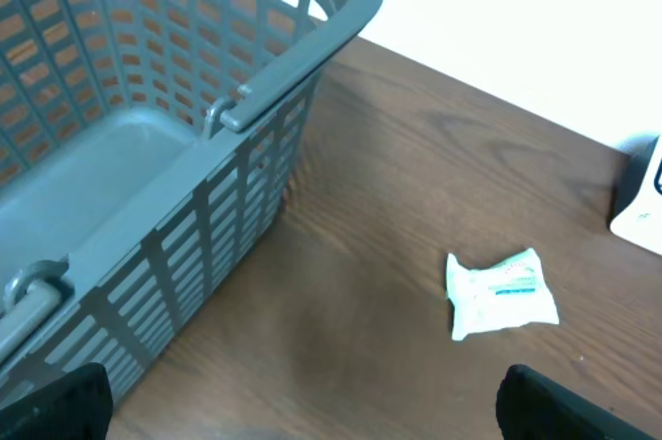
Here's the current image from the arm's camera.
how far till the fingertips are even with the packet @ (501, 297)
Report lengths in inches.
11.5
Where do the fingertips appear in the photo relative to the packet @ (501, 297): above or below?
Below.
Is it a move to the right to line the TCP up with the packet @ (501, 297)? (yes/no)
Yes.
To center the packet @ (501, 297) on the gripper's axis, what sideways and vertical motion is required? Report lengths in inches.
right: 8.0 / down: 6.8
